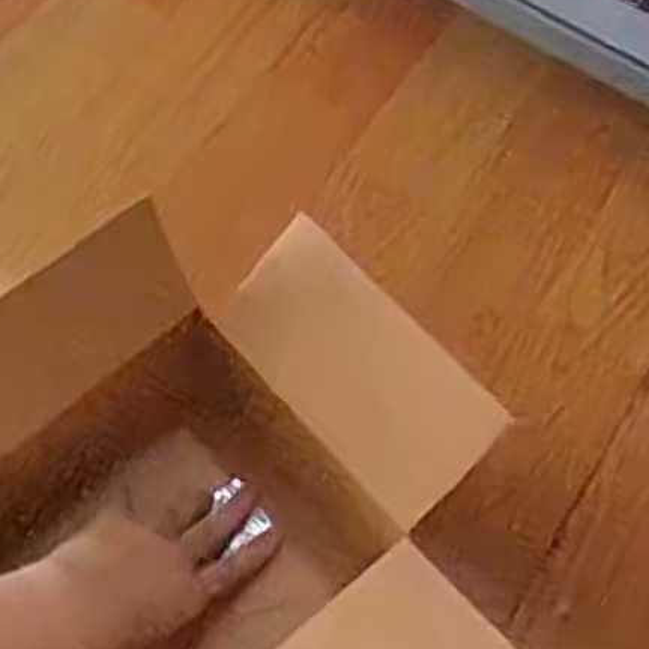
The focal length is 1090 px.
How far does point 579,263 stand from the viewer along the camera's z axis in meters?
0.73

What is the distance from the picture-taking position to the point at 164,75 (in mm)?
732

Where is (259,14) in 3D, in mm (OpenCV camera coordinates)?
(-47, -222, 769)

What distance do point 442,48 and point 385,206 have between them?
0.13m

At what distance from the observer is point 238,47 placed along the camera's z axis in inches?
29.68

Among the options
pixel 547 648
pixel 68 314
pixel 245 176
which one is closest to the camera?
pixel 68 314

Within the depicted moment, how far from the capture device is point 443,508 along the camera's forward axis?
65.5 cm

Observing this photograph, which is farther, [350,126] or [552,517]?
[350,126]

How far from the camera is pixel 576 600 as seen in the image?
643 millimetres

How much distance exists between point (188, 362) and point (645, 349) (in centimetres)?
30.7

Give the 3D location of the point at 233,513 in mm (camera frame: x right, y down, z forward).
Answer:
(-52, 106, 618)

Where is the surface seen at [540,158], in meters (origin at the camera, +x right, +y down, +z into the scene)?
(0.147, -0.114, 0.750)

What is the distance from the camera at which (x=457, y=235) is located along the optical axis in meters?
0.73

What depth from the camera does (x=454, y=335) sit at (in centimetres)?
70.2

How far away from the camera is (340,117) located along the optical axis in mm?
749

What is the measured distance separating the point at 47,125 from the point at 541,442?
37.3 centimetres

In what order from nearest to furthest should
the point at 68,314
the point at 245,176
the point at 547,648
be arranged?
the point at 68,314 < the point at 547,648 < the point at 245,176

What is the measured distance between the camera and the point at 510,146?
751mm

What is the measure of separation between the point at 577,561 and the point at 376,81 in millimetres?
345

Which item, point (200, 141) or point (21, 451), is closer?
point (21, 451)

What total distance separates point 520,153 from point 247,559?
0.33 metres

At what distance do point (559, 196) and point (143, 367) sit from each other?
336 millimetres

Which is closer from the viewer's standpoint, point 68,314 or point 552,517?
point 68,314
